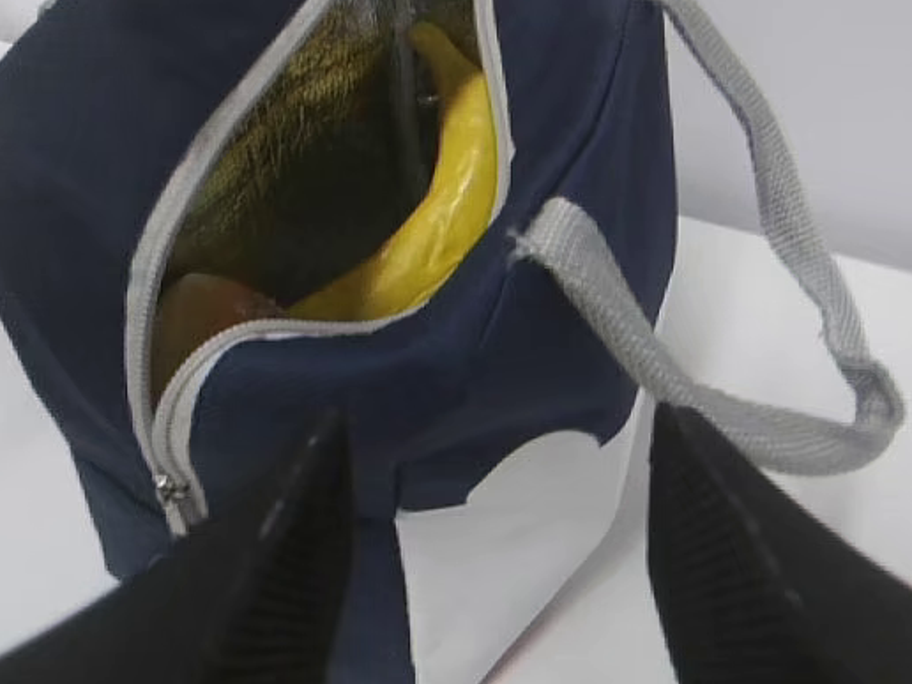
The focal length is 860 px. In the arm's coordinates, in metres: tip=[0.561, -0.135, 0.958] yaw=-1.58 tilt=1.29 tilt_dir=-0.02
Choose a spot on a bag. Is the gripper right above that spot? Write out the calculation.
Bag: pixel (520, 356)
Where the gripper would land: below the image
Offset right in the image ≈ 0.007 m
Offset up in the image ≈ 0.049 m
Image right, in the arm's axes = (cos(yaw), sin(yaw)) = (cos(-1.58), sin(-1.58)) = (-0.009, -1.000)
Image up, in the arm's axes = (-sin(yaw), cos(yaw)) = (1.000, -0.009)
Move = offset right · image right + offset up · image up = 0.007 · (-0.009, -1.000) + 0.049 · (1.000, -0.009) = (0.049, -0.007) m
Target = tip + move = (0.561, -0.135) + (0.049, -0.007) = (0.610, -0.142) m
Length of the move = √(0.049² + (-0.007)²) = 0.049 m
Lined up (within 0.02 m)? 0.049 ≥ 0.02, so no
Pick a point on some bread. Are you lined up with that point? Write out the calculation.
Bread: pixel (204, 311)
Where the gripper would land: below the image
Offset right in the image ≈ -0.092 m
Offset up in the image ≈ 0.140 m
Image right, in the arm's axes = (cos(yaw), sin(yaw)) = (cos(-1.58), sin(-1.58)) = (-0.009, -1.000)
Image up, in the arm's axes = (-sin(yaw), cos(yaw)) = (1.000, -0.009)
Move = offset right · image right + offset up · image up = -0.092 · (-0.009, -1.000) + 0.140 · (1.000, -0.009) = (0.141, 0.091) m
Target = tip + move = (0.561, -0.135) + (0.141, 0.091) = (0.702, -0.044) m
Length of the move = √(0.141² + 0.091²) = 0.168 m
Lined up (within 0.02 m)? 0.168 ≥ 0.02, so no
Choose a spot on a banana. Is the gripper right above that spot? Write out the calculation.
Banana: pixel (444, 193)
Where the gripper would land: below the image
Offset right in the image ≈ -0.015 m
Offset up in the image ≈ 0.213 m
Image right, in the arm's axes = (cos(yaw), sin(yaw)) = (cos(-1.58), sin(-1.58)) = (-0.009, -1.000)
Image up, in the arm's axes = (-sin(yaw), cos(yaw)) = (1.000, -0.009)
Move = offset right · image right + offset up · image up = -0.015 · (-0.009, -1.000) + 0.213 · (1.000, -0.009) = (0.213, 0.013) m
Target = tip + move = (0.561, -0.135) + (0.213, 0.013) = (0.774, -0.122) m
Length of the move = √(0.213² + 0.013²) = 0.213 m
Lined up (within 0.02 m)? 0.213 ≥ 0.02, so no
